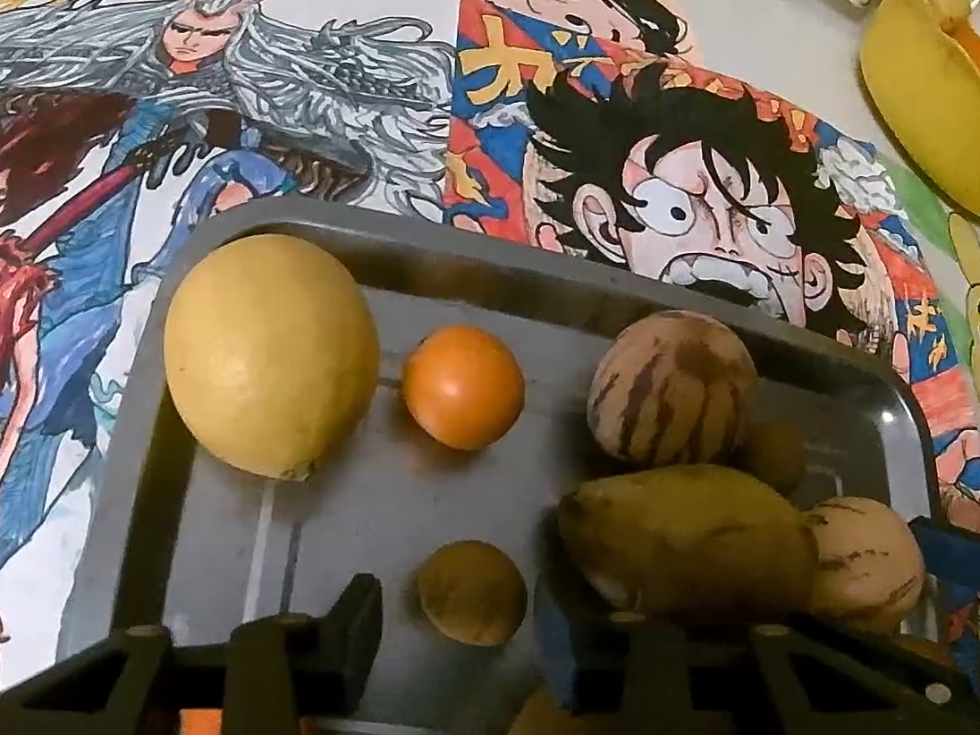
**20 millimetres of clearance, enough for the small brown fruit @ (471, 593)?**
No

**Distance of the small brown fruit @ (471, 593) from the lens, in millimeters? Use a full sentence.**
From where the picture was taken, the small brown fruit @ (471, 593) is about 165 millimetres away.

